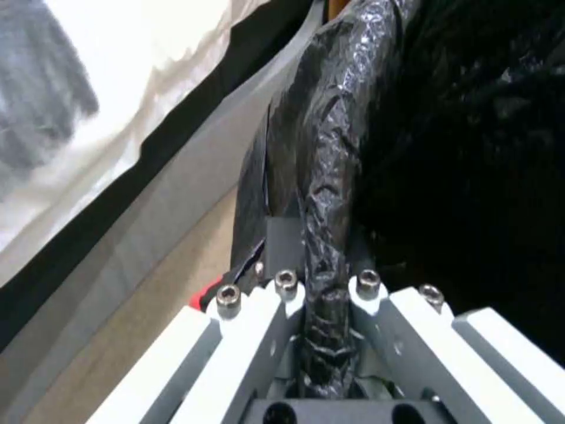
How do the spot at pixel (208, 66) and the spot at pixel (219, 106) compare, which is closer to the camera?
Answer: the spot at pixel (208, 66)
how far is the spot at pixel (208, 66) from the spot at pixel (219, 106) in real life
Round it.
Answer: about 0.15 m
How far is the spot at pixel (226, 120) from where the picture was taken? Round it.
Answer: about 0.72 m
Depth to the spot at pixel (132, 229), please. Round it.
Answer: about 0.57 m
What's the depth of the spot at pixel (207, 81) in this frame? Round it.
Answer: about 0.62 m
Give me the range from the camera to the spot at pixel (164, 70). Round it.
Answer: about 0.47 m
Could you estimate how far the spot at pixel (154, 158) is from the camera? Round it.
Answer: about 0.55 m
